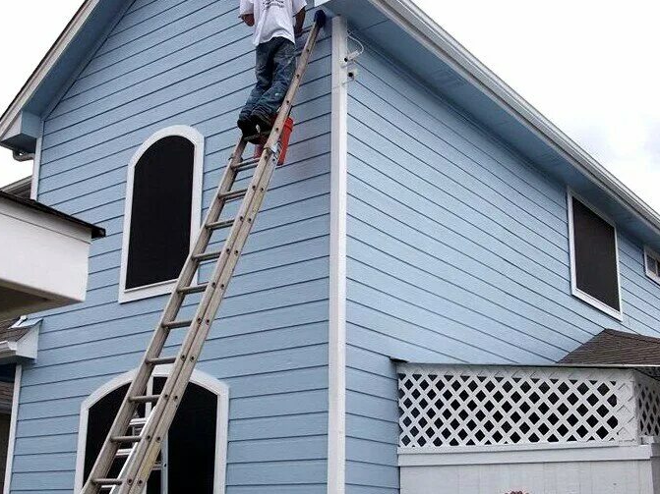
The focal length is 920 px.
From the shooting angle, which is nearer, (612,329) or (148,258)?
(148,258)

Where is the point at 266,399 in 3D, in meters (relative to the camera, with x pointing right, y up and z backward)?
(-0.52, -1.23, -7.44)

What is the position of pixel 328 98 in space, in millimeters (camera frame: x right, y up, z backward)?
(-17, 1256, -7805)

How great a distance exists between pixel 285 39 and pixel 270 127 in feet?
2.63

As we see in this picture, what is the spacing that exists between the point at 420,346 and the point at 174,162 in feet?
9.76

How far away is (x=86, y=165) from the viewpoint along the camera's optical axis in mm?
9841

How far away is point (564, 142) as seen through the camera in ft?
34.0

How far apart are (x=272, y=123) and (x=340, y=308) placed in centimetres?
157

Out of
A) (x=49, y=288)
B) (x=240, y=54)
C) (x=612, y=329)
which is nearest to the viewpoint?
(x=49, y=288)

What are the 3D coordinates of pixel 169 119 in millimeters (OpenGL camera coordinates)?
(-1593, 1270, -9170)

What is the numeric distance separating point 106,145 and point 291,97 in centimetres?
315

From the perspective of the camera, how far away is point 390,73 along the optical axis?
8.56 metres

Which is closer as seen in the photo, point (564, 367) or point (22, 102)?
point (564, 367)

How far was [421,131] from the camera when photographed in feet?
29.1

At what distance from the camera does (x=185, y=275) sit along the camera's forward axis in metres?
6.34

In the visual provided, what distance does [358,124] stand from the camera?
26.1 ft

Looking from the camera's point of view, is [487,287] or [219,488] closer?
[219,488]

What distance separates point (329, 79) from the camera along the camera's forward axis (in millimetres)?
7859

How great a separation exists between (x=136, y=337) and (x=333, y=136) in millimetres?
2720

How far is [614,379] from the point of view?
6.89 metres

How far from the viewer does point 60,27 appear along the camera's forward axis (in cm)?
1007

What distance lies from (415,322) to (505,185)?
2.79 meters

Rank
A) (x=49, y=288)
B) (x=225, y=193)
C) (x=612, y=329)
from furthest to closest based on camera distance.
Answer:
(x=612, y=329)
(x=225, y=193)
(x=49, y=288)
